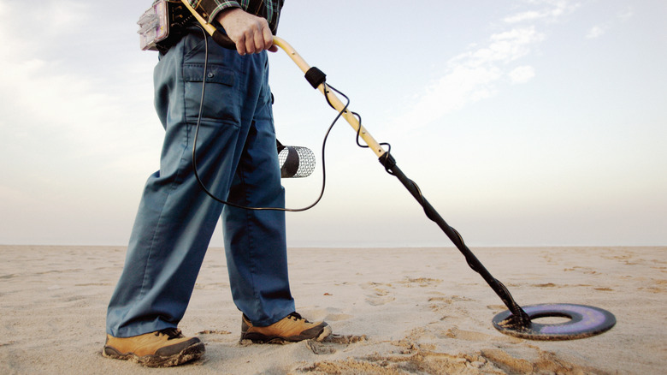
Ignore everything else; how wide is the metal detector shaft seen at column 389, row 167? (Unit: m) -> roughly 0.03 m
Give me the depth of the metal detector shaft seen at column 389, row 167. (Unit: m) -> roughly 1.45 m
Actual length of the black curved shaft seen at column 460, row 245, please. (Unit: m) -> roughly 0.69 m
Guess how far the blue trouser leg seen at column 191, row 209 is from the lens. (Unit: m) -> roughly 1.39 m
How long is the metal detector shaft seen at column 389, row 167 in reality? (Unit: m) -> roughly 1.44 m
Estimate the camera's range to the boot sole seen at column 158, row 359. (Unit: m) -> roughly 1.29 m
